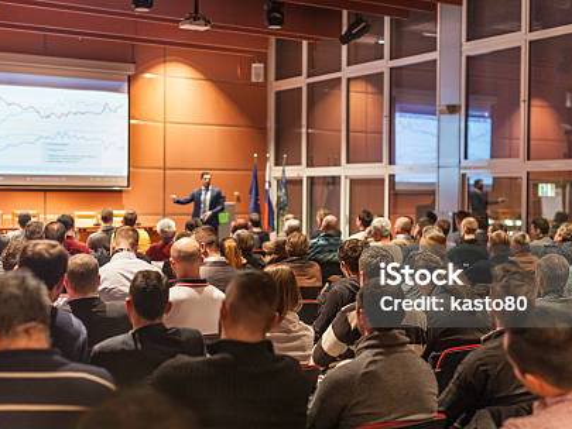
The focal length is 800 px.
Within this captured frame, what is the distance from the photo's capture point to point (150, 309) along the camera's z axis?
2.69m

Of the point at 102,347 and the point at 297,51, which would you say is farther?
the point at 297,51

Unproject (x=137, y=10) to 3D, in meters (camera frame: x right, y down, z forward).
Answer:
(-1.79, -2.46, 9.61)

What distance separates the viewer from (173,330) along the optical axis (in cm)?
273

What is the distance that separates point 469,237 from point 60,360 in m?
5.35

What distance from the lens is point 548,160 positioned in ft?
30.3

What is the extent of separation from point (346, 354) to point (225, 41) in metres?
9.98

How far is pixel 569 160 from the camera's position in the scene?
352 inches

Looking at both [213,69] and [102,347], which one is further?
[213,69]

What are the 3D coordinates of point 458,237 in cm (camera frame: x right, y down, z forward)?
(162, 22, 750)

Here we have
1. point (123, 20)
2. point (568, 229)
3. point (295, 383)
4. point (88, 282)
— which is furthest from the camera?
point (123, 20)

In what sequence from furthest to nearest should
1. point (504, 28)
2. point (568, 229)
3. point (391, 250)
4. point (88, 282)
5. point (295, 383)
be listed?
point (504, 28) > point (568, 229) > point (391, 250) > point (88, 282) > point (295, 383)

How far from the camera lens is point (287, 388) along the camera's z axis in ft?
7.23

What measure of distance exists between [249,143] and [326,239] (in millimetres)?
6935

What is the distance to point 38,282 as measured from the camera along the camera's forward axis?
202 cm

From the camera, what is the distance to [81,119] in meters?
11.7

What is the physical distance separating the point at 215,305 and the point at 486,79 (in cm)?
739

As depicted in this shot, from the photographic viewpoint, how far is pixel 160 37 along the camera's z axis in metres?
12.0

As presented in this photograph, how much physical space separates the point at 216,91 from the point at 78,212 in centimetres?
305

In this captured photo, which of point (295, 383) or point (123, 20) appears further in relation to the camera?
point (123, 20)

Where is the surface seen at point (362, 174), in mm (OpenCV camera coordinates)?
(1137, -600, 11884)

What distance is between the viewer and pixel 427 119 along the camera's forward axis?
10955mm

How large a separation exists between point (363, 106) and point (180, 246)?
27.9 feet
